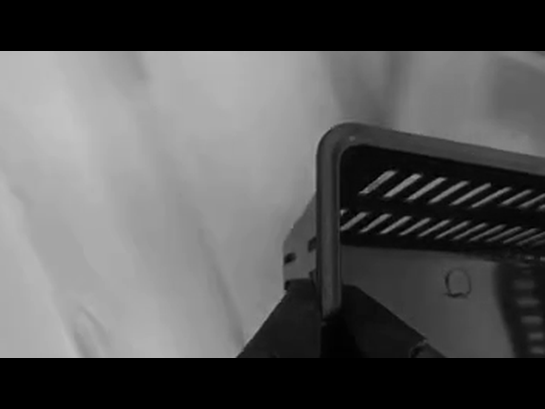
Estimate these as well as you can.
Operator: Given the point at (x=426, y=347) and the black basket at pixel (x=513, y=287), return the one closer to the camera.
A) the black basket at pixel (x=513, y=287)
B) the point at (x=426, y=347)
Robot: B
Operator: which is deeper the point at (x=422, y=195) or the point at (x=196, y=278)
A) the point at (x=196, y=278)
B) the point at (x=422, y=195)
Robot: A
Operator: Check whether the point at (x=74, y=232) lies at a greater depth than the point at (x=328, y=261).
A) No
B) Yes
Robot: B
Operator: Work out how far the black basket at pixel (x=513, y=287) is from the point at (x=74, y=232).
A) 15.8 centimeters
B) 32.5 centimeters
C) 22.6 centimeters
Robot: C
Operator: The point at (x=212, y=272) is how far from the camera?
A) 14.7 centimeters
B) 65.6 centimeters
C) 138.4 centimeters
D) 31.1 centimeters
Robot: D
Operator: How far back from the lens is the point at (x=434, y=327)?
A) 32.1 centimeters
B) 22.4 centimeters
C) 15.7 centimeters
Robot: C
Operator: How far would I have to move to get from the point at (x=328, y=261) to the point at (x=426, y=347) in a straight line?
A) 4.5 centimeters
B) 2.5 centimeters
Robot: B
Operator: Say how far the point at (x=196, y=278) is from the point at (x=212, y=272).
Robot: 1.0 centimeters
